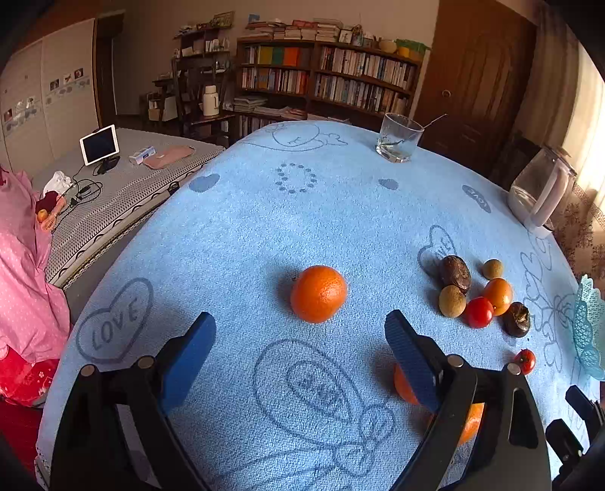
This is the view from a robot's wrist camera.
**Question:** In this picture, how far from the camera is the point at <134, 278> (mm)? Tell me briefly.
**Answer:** About 149 mm.

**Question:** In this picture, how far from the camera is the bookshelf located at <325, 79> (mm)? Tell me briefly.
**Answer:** About 1530 mm.

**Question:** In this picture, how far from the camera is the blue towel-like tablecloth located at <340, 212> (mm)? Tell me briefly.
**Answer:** About 240 mm.

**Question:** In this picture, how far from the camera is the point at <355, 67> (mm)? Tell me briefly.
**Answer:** About 1352 mm.

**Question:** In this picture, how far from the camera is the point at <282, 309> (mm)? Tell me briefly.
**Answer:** About 160 mm.

